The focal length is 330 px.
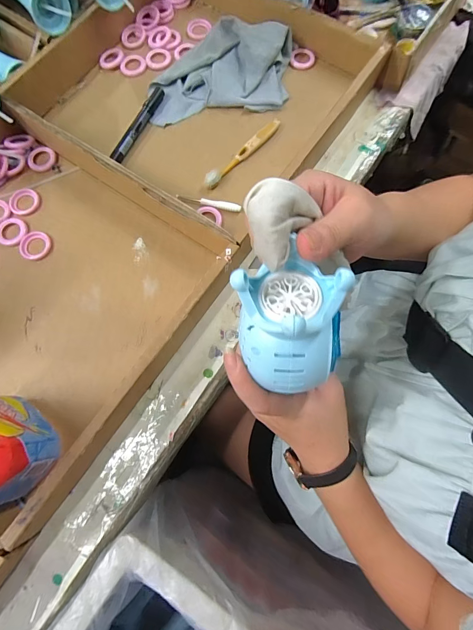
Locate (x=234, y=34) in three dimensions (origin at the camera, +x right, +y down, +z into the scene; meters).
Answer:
(-0.002, -0.375, 0.433)

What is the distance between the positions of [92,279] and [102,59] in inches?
13.46

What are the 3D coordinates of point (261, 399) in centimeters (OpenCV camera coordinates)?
(1.6, 5.5, 21.3)

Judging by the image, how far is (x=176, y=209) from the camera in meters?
0.358

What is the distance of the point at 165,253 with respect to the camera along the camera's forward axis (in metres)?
0.398

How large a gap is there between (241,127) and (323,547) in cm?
56.5

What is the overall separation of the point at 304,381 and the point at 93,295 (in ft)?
0.953

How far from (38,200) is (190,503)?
1.636ft

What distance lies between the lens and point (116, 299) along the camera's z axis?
38.4 centimetres

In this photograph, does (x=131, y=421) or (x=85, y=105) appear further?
(x=85, y=105)

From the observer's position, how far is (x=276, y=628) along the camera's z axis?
0.987 ft

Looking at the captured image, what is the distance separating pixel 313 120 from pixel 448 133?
53.2 cm

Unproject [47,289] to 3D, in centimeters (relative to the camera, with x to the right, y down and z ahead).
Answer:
(-22.5, -3.1, 38.7)

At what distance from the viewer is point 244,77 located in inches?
17.52

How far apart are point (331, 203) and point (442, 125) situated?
0.791 metres

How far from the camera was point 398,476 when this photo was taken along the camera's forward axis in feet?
0.750

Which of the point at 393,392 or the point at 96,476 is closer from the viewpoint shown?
the point at 393,392

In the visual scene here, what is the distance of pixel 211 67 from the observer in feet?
1.464

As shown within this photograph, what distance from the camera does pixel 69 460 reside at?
0.936 feet

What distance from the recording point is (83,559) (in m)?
0.313

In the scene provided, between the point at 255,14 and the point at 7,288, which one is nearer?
the point at 7,288

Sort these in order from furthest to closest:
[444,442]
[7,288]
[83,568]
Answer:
1. [7,288]
2. [83,568]
3. [444,442]

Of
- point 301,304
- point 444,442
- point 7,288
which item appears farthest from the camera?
point 7,288
